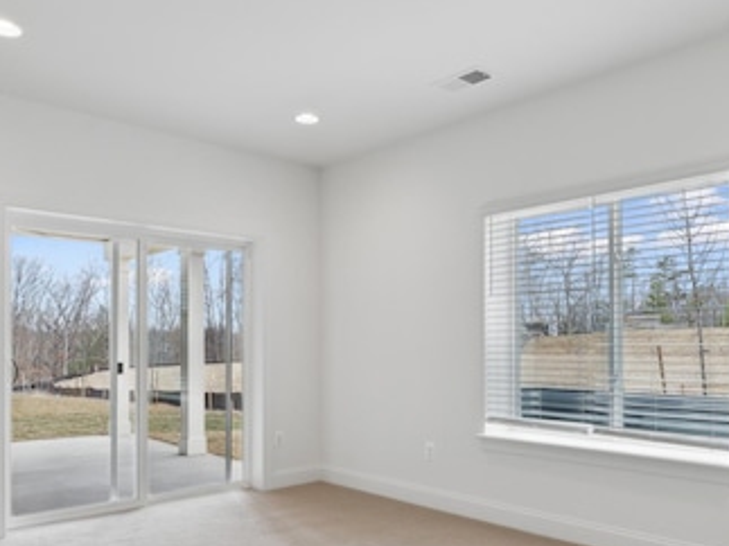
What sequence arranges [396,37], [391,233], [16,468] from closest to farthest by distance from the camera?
[396,37]
[16,468]
[391,233]

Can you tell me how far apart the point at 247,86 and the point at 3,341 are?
2.17 metres

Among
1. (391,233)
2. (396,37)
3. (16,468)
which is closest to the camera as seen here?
(396,37)

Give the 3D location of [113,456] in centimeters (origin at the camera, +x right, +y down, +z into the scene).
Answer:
(-180, 133, 468)

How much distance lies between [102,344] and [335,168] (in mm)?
2400

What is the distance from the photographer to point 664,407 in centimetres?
356

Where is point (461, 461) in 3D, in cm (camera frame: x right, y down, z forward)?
(68, 133, 451)

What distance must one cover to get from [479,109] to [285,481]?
3.28m

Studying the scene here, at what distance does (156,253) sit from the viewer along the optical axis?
507cm

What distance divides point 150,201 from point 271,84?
1370 millimetres

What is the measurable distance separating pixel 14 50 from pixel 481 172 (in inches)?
111

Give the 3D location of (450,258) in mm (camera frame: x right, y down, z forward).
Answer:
(614, -85, 4765)

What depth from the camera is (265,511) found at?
4.60m

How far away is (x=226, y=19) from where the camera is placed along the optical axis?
3.37 meters

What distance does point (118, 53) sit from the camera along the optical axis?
3.72m

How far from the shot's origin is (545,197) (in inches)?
165

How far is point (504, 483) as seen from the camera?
4.21m

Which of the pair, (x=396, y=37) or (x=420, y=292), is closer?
(x=396, y=37)

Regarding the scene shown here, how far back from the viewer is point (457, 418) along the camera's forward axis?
4.58m

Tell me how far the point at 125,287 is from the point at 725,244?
3885 mm

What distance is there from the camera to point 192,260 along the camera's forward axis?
208 inches

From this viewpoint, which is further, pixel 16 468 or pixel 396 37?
pixel 16 468
